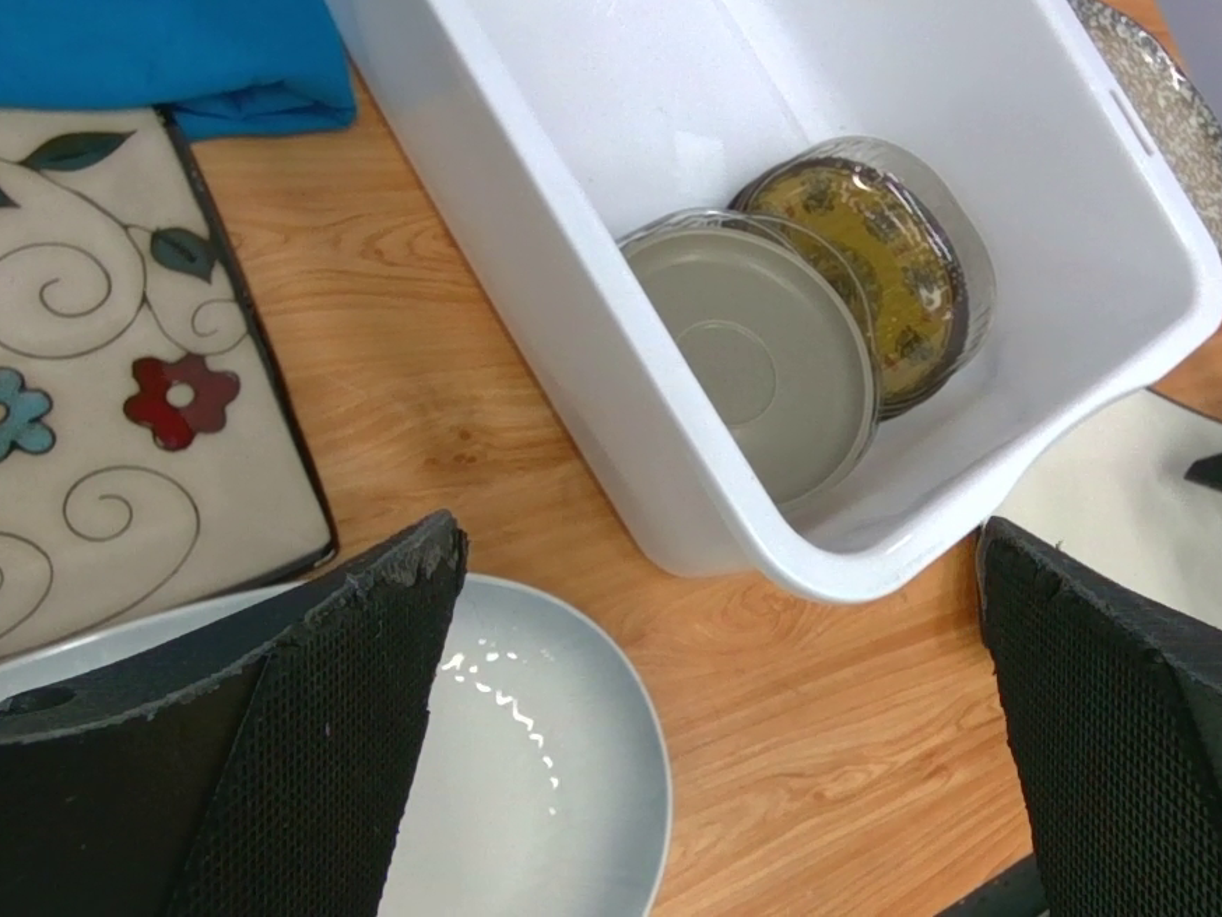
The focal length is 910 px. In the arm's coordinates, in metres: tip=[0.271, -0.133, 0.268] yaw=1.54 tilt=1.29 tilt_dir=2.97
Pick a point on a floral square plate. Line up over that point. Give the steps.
Floral square plate: at (66, 481)
Where the gripper would land: (443, 683)
Offset right in the picture ≈ -0.142 m
Offset up in the picture ≈ 0.062 m
Picture right, in the arm's axes = (cos(yaw), sin(yaw)) = (cos(1.54), sin(1.54)) = (0.031, 1.000)
Picture up, in the arm's axes = (-sin(yaw), cos(yaw)) = (-1.000, 0.031)
Move = offset right × picture right + offset up × picture up = -0.142 × (0.031, 1.000) + 0.062 × (-1.000, 0.031) = (-0.066, -0.140) m
Goal = tip + move = (0.271, -0.133) + (-0.066, -0.140) = (0.205, -0.273) m
Distance to move = √((-0.066)² + (-0.140)²) = 0.155 m
Lined up before the move (within 0.02 m)? 0.155 ≥ 0.02, so no
